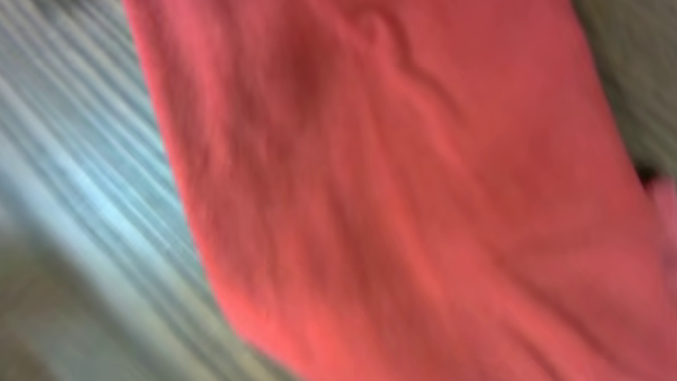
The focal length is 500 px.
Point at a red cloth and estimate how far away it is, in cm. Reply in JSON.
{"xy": [446, 253], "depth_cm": 18.2}
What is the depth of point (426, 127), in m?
0.178
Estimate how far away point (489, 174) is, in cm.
17.4
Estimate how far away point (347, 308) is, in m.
0.197
